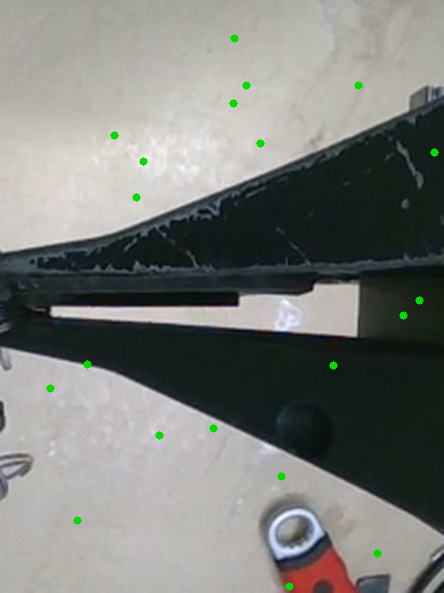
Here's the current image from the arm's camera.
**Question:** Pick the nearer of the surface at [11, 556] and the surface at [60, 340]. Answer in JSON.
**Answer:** {"result": "surface at [60, 340]"}

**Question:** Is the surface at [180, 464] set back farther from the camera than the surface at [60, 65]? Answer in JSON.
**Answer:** {"result": true}

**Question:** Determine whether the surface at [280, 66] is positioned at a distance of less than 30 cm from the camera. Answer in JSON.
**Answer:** {"result": false}

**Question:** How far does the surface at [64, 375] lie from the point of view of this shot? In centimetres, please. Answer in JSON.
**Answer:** {"result_cm": 43.2}

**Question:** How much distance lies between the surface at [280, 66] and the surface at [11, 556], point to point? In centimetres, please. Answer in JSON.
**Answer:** {"result_cm": 27.7}

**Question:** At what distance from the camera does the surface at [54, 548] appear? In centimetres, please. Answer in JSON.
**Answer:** {"result_cm": 45.3}

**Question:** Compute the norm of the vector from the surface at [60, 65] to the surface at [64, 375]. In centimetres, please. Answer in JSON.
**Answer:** {"result_cm": 14.4}

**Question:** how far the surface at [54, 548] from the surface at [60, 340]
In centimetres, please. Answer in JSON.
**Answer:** {"result_cm": 33.5}

